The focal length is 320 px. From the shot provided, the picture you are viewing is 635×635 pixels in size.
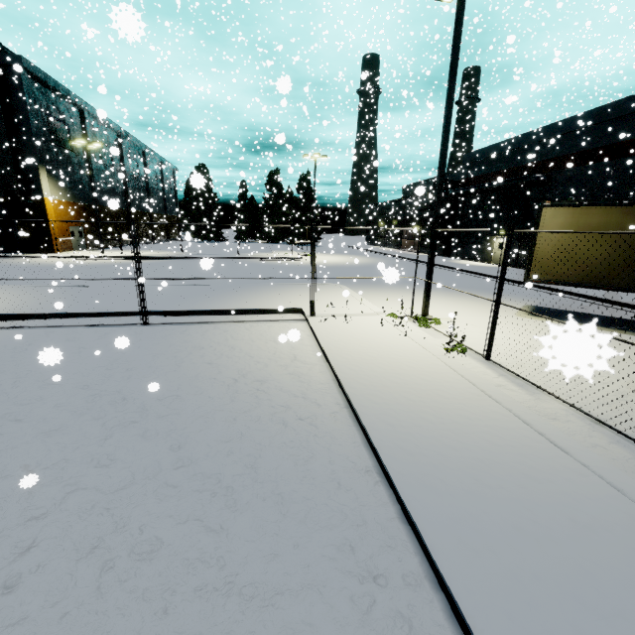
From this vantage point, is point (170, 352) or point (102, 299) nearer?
point (170, 352)

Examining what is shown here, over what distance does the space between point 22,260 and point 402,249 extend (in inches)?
1765

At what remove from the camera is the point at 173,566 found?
286 cm

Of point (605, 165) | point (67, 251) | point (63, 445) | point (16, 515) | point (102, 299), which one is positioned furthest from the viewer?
point (67, 251)

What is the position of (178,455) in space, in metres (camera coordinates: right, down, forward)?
(-1.85, 1.84, 4.22)

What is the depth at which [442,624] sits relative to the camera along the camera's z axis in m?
2.48

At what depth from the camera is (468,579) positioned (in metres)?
2.66

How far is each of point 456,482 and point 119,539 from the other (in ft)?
11.8

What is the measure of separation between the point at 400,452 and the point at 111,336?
26.9ft

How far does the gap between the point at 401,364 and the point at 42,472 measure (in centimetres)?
609

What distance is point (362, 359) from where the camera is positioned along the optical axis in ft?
23.5

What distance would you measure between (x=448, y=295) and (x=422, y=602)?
49.4ft

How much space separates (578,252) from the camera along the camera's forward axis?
10734 millimetres

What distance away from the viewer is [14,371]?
6531mm

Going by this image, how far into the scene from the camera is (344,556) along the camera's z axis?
298 centimetres

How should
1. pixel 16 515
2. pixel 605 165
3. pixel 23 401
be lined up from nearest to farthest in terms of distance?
1. pixel 16 515
2. pixel 23 401
3. pixel 605 165

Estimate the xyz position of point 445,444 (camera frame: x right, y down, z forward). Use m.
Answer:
(1.76, 1.74, 4.34)

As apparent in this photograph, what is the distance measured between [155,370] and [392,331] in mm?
6142

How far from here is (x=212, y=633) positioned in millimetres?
2391

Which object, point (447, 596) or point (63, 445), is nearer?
point (447, 596)

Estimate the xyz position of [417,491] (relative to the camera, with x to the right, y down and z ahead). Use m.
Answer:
(1.12, 1.95, 3.55)

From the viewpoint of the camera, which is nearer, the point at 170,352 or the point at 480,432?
the point at 480,432

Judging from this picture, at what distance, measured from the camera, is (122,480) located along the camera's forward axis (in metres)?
3.80
